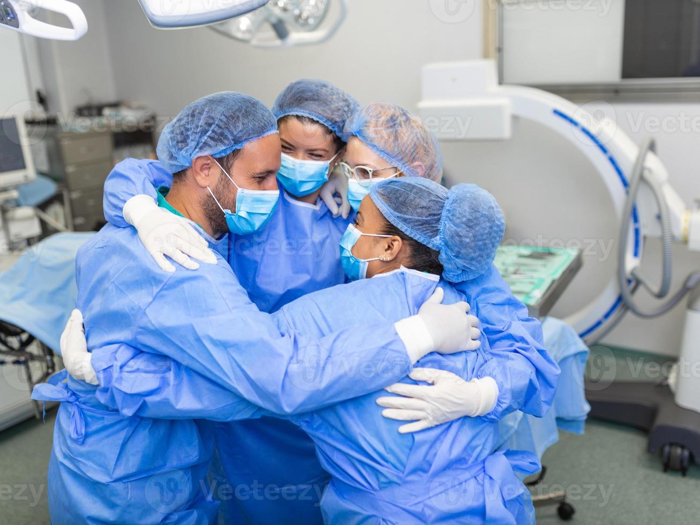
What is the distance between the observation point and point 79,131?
4.37 metres

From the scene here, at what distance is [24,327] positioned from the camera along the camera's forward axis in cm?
224

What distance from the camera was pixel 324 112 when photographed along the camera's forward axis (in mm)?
1625

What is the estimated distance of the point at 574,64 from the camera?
124 inches

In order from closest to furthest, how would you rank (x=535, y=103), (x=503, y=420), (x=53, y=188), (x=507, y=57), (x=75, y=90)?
(x=503, y=420), (x=535, y=103), (x=507, y=57), (x=53, y=188), (x=75, y=90)

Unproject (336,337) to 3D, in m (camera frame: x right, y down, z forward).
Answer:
(-0.03, 0.14, 1.19)

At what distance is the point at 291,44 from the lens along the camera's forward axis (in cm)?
231

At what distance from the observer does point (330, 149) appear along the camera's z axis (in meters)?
1.66

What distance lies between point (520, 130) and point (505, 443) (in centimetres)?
204

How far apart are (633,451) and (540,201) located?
1.35 m

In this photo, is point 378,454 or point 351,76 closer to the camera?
point 378,454

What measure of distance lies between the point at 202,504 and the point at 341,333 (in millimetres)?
620

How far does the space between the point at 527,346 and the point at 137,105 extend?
169 inches

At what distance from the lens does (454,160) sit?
11.8 ft

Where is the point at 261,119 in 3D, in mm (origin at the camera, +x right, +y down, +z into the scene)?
(-193, -312, 1427)

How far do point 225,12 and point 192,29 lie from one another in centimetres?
365

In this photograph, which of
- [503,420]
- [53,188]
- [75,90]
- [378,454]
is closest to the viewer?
[378,454]

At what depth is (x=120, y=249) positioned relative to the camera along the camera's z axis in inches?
52.0

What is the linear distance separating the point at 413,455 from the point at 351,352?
0.24m

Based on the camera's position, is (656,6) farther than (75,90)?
No

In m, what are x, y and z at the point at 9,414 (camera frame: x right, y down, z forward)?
(-1.48, 0.66, 2.83)

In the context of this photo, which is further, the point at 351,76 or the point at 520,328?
the point at 351,76

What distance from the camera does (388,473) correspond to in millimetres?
1206
